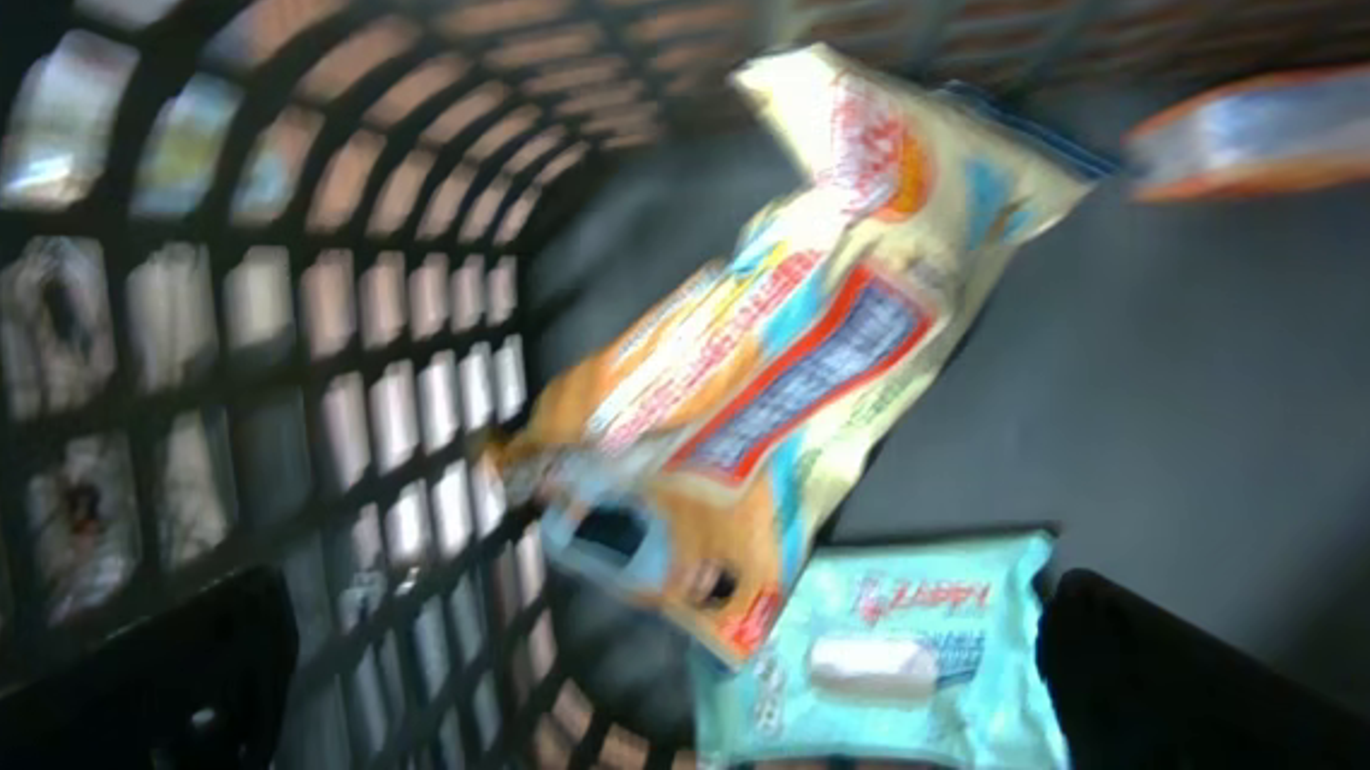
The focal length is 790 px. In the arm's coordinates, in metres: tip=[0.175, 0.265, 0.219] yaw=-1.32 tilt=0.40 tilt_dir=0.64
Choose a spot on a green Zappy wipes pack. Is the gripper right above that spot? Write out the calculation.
Green Zappy wipes pack: at (889, 674)
Spot straight below the gripper: (730, 421)
Offset right in the picture ≈ 0.051 m
Offset up in the picture ≈ -0.091 m
Picture right, in the arm's axes = (cos(yaw), sin(yaw)) = (cos(-1.32), sin(-1.32)) = (0.248, -0.969)
Picture up, in the arm's axes = (-sin(yaw), cos(yaw)) = (0.969, 0.248)
Move = offset right · picture right + offset up · picture up = 0.051 · (0.248, -0.969) + (-0.091) · (0.969, 0.248) = (-0.076, -0.072) m
Target = tip + move = (0.175, 0.265) + (-0.076, -0.072) = (0.099, 0.193) m
Distance to move = √((-0.076)² + (-0.072)²) = 0.105 m
Lined up (within 0.02 m)? 0.105 ≥ 0.02, so no
